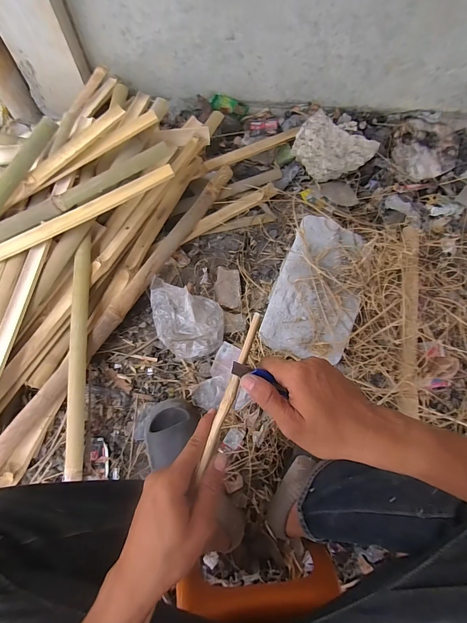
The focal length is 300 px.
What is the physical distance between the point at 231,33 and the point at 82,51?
403 mm

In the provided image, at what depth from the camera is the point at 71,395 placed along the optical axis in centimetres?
62.7

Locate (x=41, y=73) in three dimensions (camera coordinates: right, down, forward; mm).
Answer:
(-527, -652, 826)

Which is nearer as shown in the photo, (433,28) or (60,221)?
(60,221)

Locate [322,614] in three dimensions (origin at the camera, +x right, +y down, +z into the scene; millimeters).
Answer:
(105, 359, 356)

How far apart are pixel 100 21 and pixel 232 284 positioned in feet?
2.475

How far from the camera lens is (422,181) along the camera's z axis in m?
0.909

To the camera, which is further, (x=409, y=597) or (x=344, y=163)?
(x=344, y=163)

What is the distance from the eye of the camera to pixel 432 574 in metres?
0.318

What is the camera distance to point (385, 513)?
1.409 ft

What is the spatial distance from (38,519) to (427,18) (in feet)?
4.066

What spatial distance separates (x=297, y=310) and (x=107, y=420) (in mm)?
498

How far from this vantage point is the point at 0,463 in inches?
23.43

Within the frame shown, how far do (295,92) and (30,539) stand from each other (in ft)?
3.788

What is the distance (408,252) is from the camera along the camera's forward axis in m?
0.700

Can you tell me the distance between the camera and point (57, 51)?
776 mm

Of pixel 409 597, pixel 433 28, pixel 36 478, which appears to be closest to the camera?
pixel 409 597

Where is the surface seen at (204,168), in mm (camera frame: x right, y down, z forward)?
(-81, -396, 833)

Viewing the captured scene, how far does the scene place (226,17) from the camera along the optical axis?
761mm

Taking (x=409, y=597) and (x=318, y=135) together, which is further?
(x=318, y=135)

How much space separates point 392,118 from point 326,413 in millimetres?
1060

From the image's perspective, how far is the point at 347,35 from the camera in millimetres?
761

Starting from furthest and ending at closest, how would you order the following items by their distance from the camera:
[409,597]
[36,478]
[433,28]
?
1. [433,28]
2. [36,478]
3. [409,597]
